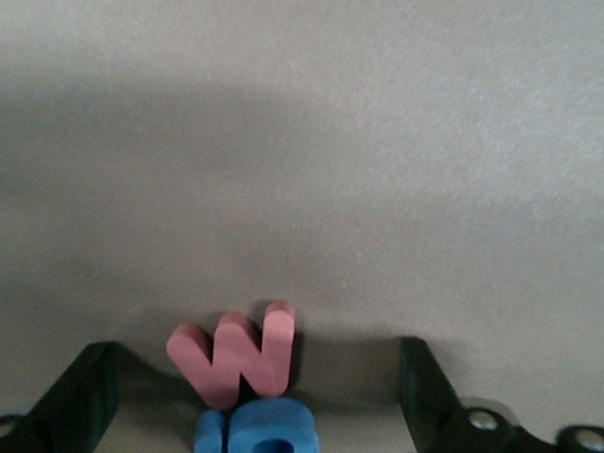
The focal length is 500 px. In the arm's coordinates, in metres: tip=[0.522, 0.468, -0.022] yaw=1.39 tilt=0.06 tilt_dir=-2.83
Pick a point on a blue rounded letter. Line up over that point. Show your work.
Blue rounded letter: at (258, 443)
Spot straight below the gripper: (258, 347)
Offset right in the picture ≈ 0.001 m
Offset up in the picture ≈ -0.017 m
Picture right, in the arm's axes = (cos(yaw), sin(yaw)) = (cos(1.39), sin(1.39)) = (0.180, 0.984)
Picture up, in the arm's axes = (-sin(yaw), cos(yaw)) = (-0.984, 0.180)
Move = offset right × picture right + offset up × picture up = 0.001 × (0.180, 0.984) + (-0.017) × (-0.984, 0.180) = (0.017, -0.002) m
Target = tip + move = (0.522, 0.468) + (0.017, -0.002) = (0.539, 0.466) m
Length of the move = √(0.017² + (-0.002)²) = 0.017 m
Lined up before moving (within 0.02 m)? 0.017 < 0.02, so yes
